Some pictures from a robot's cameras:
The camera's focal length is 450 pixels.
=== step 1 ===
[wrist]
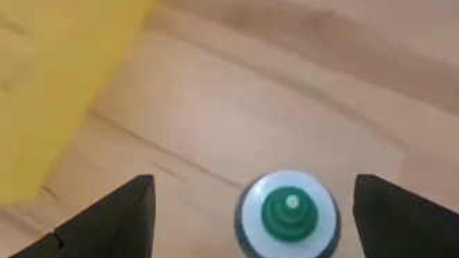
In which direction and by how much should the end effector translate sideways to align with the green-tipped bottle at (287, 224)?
Right: 2.4 centimeters.

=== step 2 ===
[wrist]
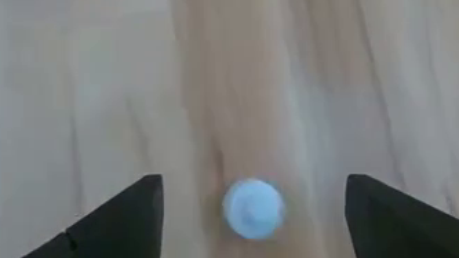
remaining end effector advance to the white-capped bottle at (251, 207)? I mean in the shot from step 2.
2.0 centimeters.

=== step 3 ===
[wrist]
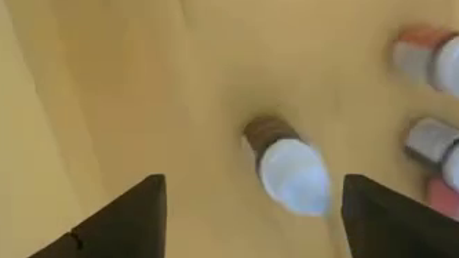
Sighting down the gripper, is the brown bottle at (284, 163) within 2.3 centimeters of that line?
Yes.

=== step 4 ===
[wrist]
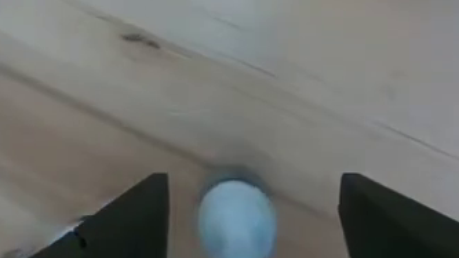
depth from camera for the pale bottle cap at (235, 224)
10.9 centimeters.

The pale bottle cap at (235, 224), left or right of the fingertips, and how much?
Left: 0.5 centimeters.

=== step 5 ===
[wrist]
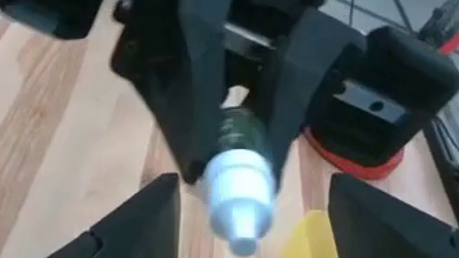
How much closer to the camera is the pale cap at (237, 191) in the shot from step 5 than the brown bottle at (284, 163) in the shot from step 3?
2.3 centimeters.

